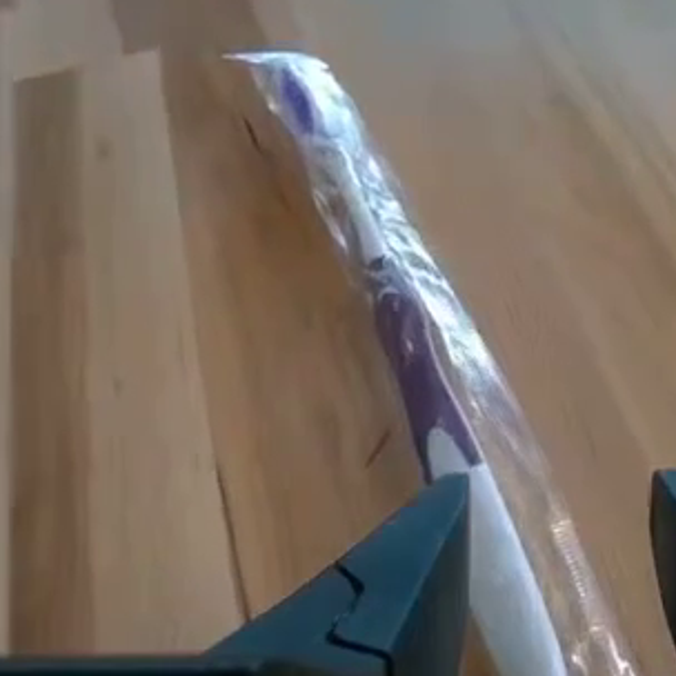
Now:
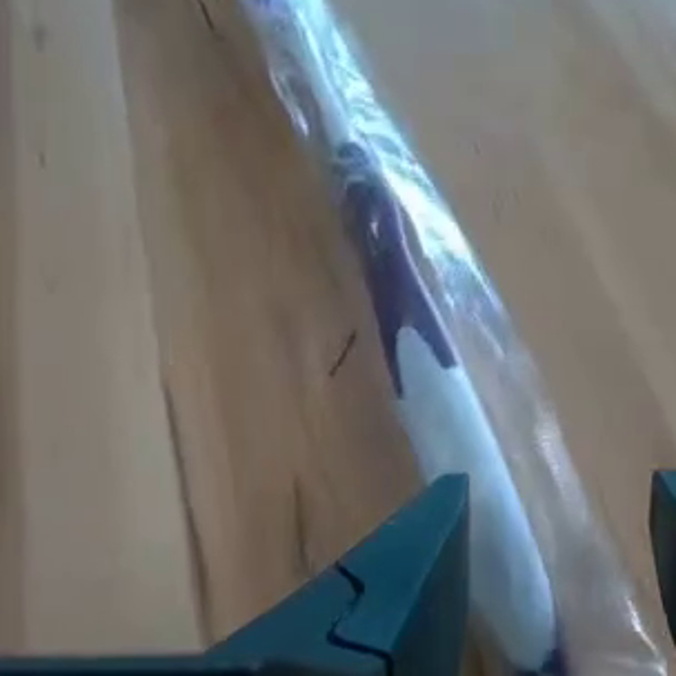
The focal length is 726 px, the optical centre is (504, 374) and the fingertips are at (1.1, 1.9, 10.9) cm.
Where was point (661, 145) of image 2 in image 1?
[661, 264]
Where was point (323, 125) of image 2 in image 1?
[359, 240]
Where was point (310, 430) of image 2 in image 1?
[349, 513]
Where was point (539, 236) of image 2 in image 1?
[553, 348]
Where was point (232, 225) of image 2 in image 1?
[278, 331]
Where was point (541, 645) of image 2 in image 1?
out of view
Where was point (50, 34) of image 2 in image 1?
[113, 149]
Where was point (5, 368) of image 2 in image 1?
[76, 456]
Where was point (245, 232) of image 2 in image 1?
[290, 338]
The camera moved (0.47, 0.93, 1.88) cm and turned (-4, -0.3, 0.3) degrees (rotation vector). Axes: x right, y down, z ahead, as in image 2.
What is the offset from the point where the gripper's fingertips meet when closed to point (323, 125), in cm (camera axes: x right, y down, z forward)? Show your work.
In image 1: (359, 240)
Lens distortion: small
Corrected for the turn = (359, 240) rotated by (4, 0.3, -0.3) degrees = (360, 188)
Disparity in y = 188 − 125 = 63 px
Pixels from centre = 188 − 374 = -186 px
Depth = (focal length × move down − pixels from centre × move ahead) / disparity = (726 × 0.93 − (-186) × 1.88) / 63 = (675.18 − (-349.68)) / 63 = 1024.86 / 63 = 16.3 cm
Right of the camera = (x − centre x) × depth / focal length = (323 − 504) × 16.3 / 726 = -4.1 cm
Down from the camera = (y − centre y) × depth / focal length = (125 − 374) × 16.3 / 726 = -5.6 cm
From the fingertips = (right, down, depth) − fingertips = (-4.1, -5.6, 16.3) − (1.1, 1.9, 10.9) = (-5.2, -7.5, 5.4) cm
Between the fingers? no
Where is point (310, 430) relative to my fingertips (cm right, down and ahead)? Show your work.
In image 1: (349, 513)
Lens distortion: small
Corrected for the turn = (349, 513) rotated by (4, 0.3, -0.3) degrees = (355, 462)
Disparity in x = 355 − 310 = 45 px
Pixels from centre = 355 − 504 = -149 px
Depth = (focal length × move right − pixels from centre × move ahead) / disparity = (726 × 0.47 − (-149) × 1.88) / 45 = (341.22 − (-280.12)) / 45 = 621.34 / 45 = 13.8 cm
Right of the camera = (x − centre x) × depth / focal length = (310 − 504) × 13.8 / 726 = -3.7 cm
Down from the camera = (y − centre y) × depth / focal length = (430 − 374) × 13.8 / 726 = 1.1 cm
From the fingertips = (right, down, depth) − fingertips = (-3.7, 1.1, 13.8) − (1.1, 1.9, 10.9) = (-4.8, -0.8, 2.9) cm
Between the fingers? no
